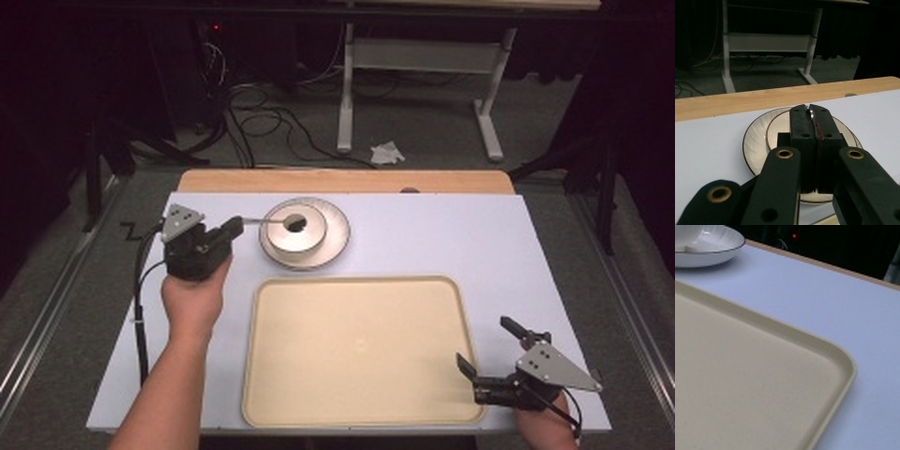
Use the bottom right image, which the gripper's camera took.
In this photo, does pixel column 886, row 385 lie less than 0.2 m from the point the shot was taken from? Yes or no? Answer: no
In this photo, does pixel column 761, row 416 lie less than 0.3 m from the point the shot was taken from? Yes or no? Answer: yes
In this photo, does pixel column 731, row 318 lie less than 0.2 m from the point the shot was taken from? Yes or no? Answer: no
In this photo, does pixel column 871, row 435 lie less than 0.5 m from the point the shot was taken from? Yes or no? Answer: yes
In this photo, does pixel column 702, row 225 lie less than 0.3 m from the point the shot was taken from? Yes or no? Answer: no
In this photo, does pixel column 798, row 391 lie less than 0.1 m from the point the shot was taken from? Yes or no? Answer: no
